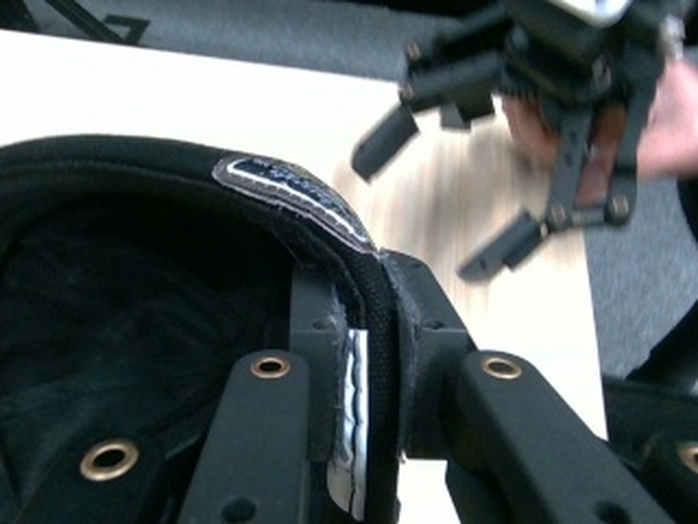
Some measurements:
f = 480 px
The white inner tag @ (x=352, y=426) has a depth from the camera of 3 inches.
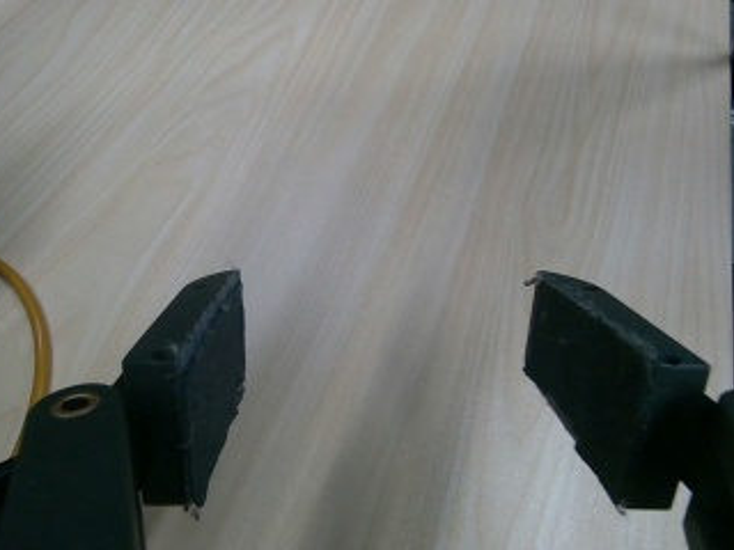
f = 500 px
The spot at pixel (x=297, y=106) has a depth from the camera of 10 inches.
